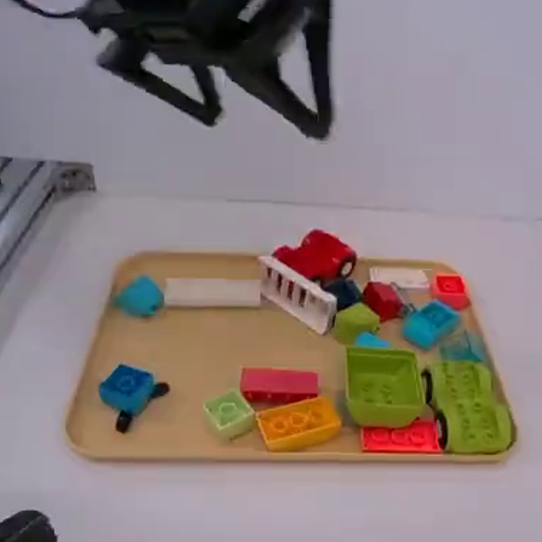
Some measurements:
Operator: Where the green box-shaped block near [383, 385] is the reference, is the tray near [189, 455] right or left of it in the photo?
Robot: Left.
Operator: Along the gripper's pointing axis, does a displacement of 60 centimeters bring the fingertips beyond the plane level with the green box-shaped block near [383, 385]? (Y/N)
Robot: Y.
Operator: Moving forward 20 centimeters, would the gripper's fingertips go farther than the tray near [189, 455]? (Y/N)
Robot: N.
